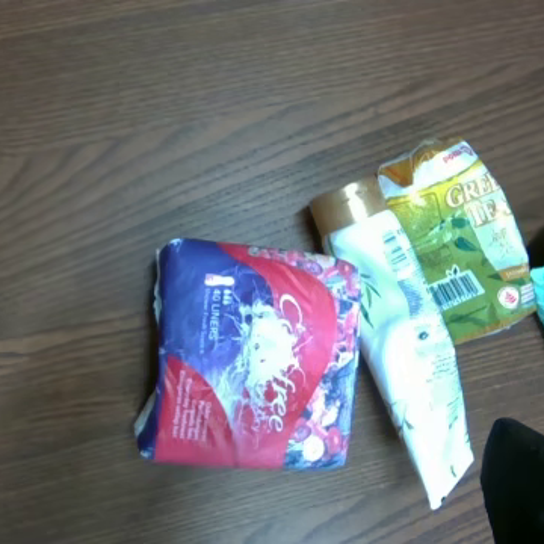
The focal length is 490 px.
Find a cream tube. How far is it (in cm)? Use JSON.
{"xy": [405, 340], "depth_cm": 31.3}
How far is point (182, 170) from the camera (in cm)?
35.4
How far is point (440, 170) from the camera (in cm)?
31.5
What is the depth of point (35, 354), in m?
0.33
